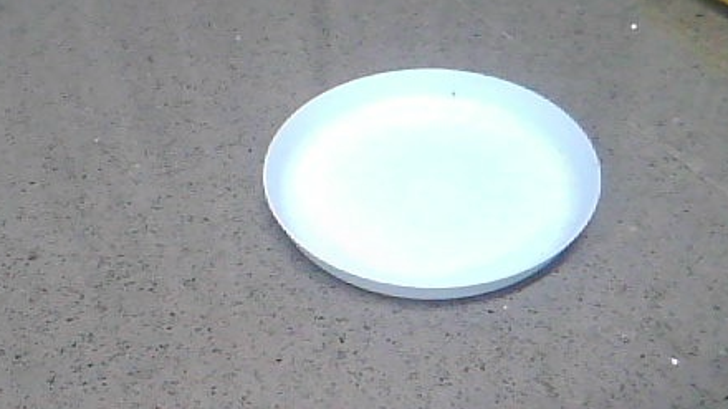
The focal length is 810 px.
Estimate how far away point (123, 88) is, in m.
0.55
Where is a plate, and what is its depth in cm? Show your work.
Location: (422, 182)
Edge pixels: (265, 184), (599, 184)
Size in pixels = 599 - 265 = 334 px
Physical size ~ 18.0 cm
Depth = focal length * physical size / size in pixels = 810 * 18.0 / 334 = 43.7 cm
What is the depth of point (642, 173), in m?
0.46
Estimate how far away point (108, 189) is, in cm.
48.4
